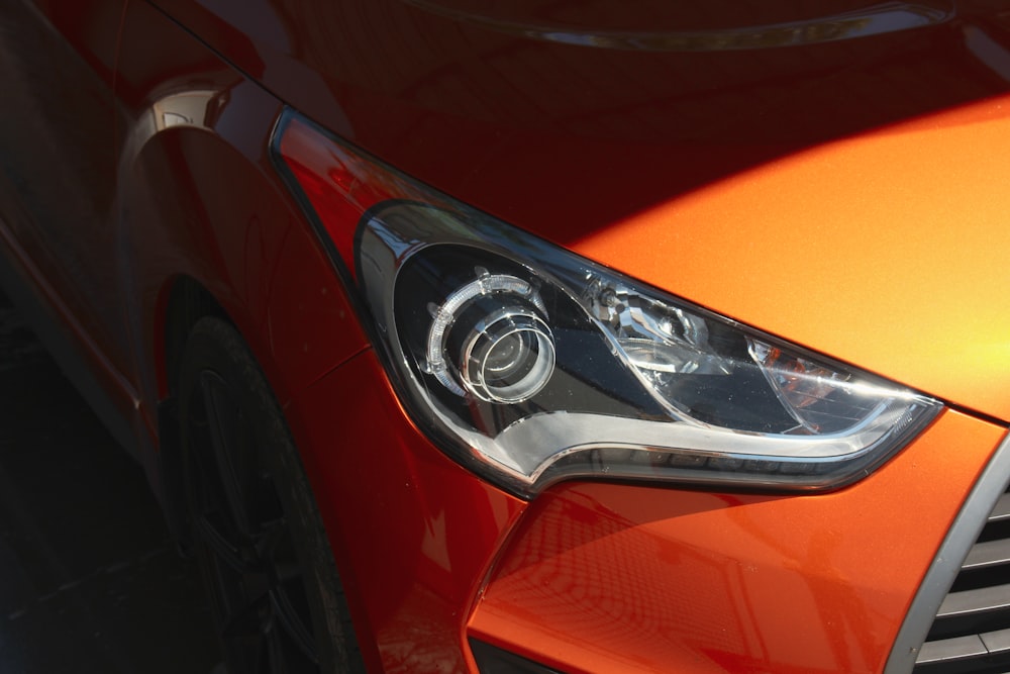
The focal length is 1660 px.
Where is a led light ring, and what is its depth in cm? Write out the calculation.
Position in the image: (492, 340)
Edges: (449, 390), (534, 288)
Span in the image = √((534 - 449)² + (390 - 288)²) = 133 px
Real span ≈ 12.0 cm
Distance from the camera = focal length · real span / span in the image = 1660 · 12.0 / 133 = 149.8 cm
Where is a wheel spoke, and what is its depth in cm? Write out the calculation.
Position in the image: (224, 445)
Edges: (208, 370), (242, 532)
Span in the image = √((242 - 208)² + (532 - 370)²) = 166 px
Real span ≈ 18.8 cm
Distance from the camera = focal length · real span / span in the image = 1660 · 18.8 / 166 = 188.0 cm
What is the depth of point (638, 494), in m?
1.46
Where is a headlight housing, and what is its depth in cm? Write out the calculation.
Position in the image: (589, 359)
Edges: (281, 152), (877, 465)
Span in the image = √((877 - 281)² + (465 - 152)²) = 673 px
Real span ≈ 60.4 cm
Distance from the camera = focal length · real span / span in the image = 1660 · 60.4 / 673 = 149.0 cm
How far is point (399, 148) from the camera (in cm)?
159.5
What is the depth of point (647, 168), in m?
1.54
